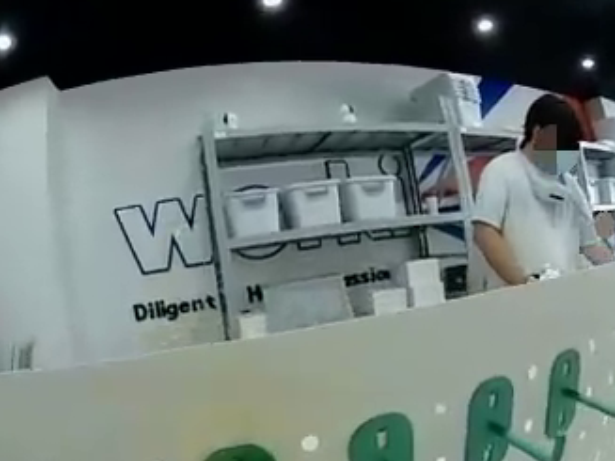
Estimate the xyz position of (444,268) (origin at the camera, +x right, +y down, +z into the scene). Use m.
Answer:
(1.034, 0.252, 2.852)

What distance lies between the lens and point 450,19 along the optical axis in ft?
9.102

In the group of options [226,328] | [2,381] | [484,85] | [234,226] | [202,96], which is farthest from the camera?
[484,85]

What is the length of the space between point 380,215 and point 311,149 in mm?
692

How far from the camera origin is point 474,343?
0.450 ft

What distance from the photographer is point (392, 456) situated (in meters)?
0.124

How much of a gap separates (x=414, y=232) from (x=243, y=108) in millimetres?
1506

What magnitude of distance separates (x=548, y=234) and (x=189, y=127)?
2.212 meters

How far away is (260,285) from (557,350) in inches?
94.70

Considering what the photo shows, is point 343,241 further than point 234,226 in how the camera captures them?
Yes

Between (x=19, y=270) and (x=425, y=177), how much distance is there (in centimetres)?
287.5

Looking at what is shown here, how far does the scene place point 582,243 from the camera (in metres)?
1.360

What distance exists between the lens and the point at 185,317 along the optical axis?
2401 mm

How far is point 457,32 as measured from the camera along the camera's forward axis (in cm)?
295.4

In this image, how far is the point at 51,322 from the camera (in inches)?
74.82

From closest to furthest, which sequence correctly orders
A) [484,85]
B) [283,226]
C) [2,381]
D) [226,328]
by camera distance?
[2,381] → [283,226] → [226,328] → [484,85]

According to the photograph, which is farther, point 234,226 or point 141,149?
point 141,149

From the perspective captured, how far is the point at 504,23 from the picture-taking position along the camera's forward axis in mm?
2801

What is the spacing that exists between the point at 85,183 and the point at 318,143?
1531mm

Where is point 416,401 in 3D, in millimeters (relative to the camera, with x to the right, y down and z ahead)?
(41, 59, 129)

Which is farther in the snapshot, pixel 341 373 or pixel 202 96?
pixel 202 96

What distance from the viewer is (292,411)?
0.116m

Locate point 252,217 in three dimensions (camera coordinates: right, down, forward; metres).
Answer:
(-0.283, -0.070, 2.065)
